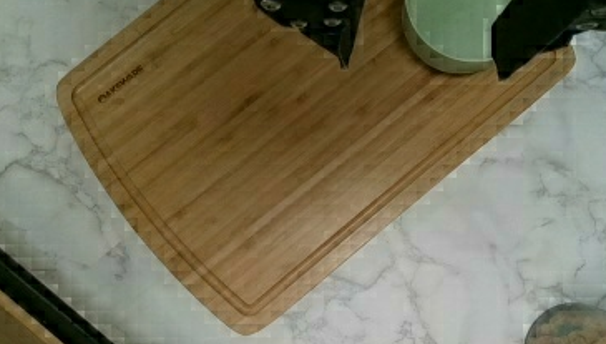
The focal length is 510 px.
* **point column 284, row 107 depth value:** 19 inches.
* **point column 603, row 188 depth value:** 18 inches.
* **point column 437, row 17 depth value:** 18 inches.
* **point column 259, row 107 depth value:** 19 inches.
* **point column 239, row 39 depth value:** 19 inches.
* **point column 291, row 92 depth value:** 19 inches.
